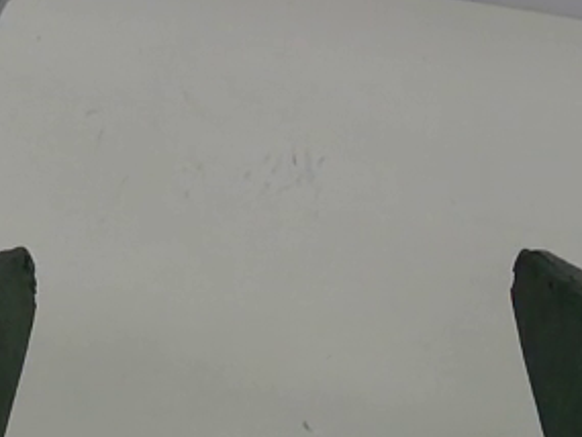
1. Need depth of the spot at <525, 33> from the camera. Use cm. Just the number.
69.9
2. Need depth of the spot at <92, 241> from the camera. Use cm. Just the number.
53.3
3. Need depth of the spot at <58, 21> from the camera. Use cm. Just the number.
65.5
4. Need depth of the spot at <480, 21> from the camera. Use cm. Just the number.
70.3
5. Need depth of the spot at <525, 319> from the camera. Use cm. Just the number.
14.4
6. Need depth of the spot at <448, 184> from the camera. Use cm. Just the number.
58.9
